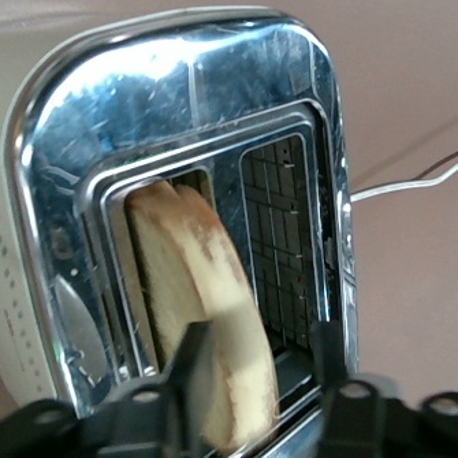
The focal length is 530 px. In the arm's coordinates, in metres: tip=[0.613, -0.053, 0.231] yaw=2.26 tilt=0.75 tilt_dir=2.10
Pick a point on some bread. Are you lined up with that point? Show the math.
Bread: pixel (203, 305)
Where the gripper would land if it went straight down: (203, 309)
Error right in the image ≈ 0.000 m
Error up in the image ≈ 0.001 m
Image right, in the arm's axes = (cos(yaw), sin(yaw)) = (cos(2.26), sin(2.26)) = (-0.636, 0.772)
Image up, in the arm's axes = (-sin(yaw), cos(yaw)) = (-0.772, -0.636)
Move = error right · image right + error up · image up = 0.000 · (-0.636, 0.772) + 0.001 · (-0.772, -0.636) = (-0.001, -0.001) m
Target = tip + move = (0.613, -0.053) + (-0.001, -0.001) = (0.612, -0.054) m
Distance to move = √((-0.001)² + (-0.001)²) = 0.001 m
Lined up (within 0.02 m)? 0.001 < 0.02, so yes
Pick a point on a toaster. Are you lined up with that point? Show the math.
Toaster: pixel (162, 111)
Where the gripper would land if it went straight down: (203, 309)
Error right in the image ≈ -0.002 m
Error up in the image ≈ 0.070 m
Image right, in the arm's axes = (cos(yaw), sin(yaw)) = (cos(2.26), sin(2.26)) = (-0.636, 0.772)
Image up, in the arm's axes = (-sin(yaw), cos(yaw)) = (-0.772, -0.636)
Move = error right · image right + error up · image up = -0.002 · (-0.636, 0.772) + 0.070 · (-0.772, -0.636) = (-0.053, -0.046) m
Target = tip + move = (0.613, -0.053) + (-0.053, -0.046) = (0.560, -0.099) m
Distance to move = √((-0.053)² + (-0.046)²) = 0.070 m
Lined up (within 0.02 m)? 0.070 ≥ 0.02, so no
